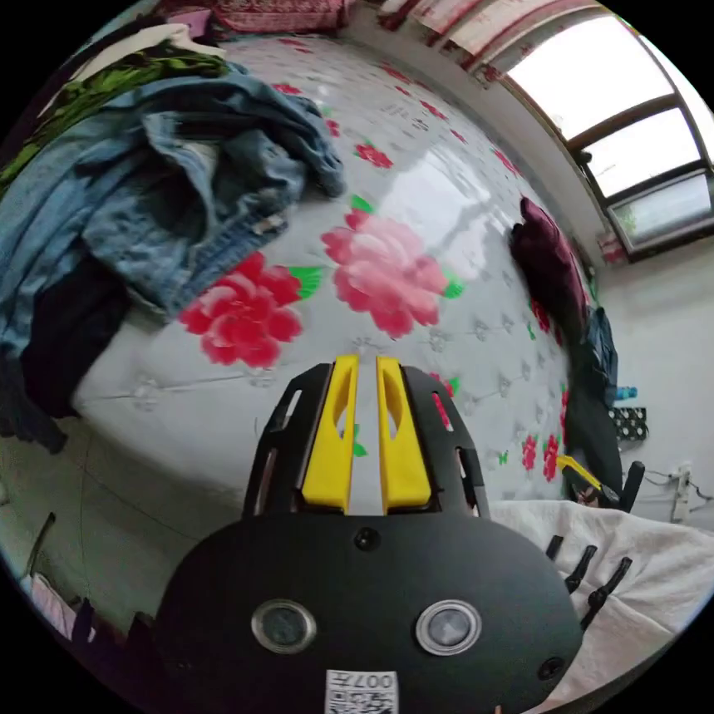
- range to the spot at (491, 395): 36cm.
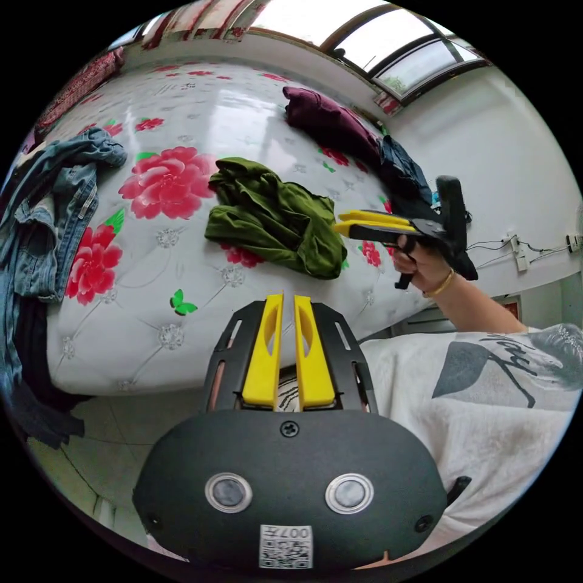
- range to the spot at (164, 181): 21cm.
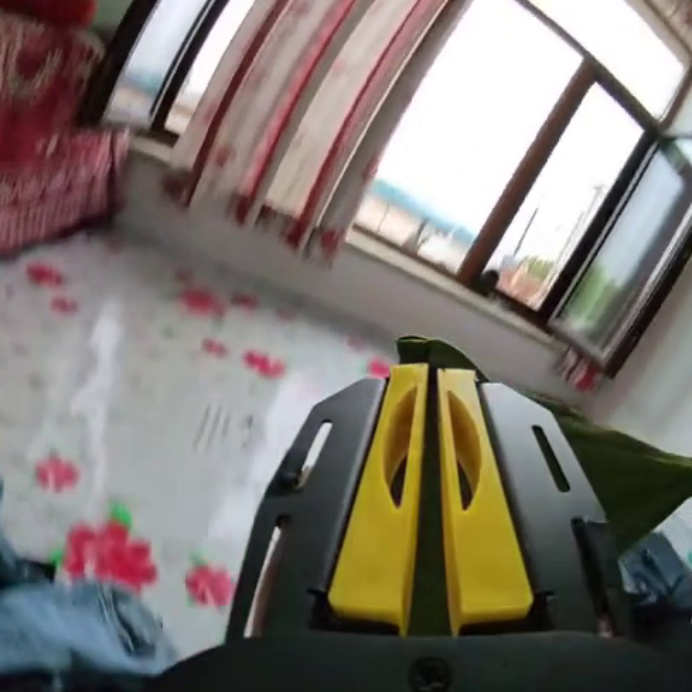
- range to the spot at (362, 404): 10cm.
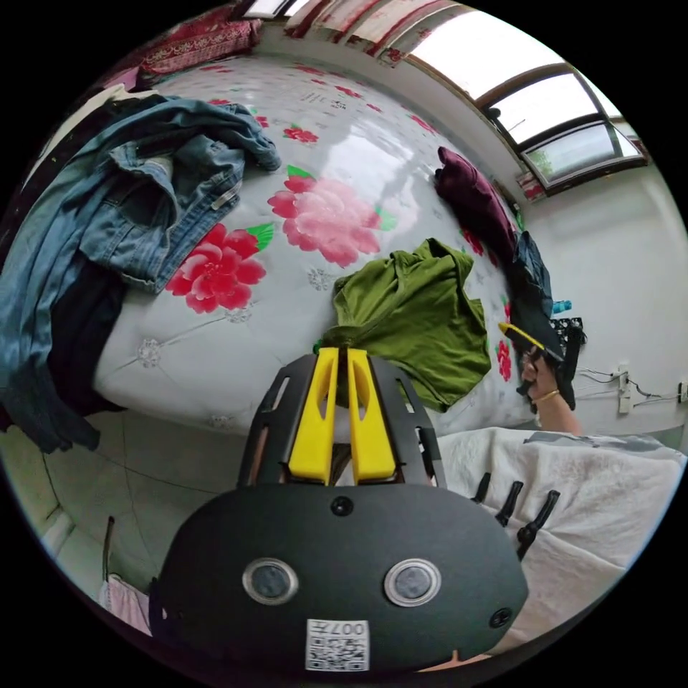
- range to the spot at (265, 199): 24cm.
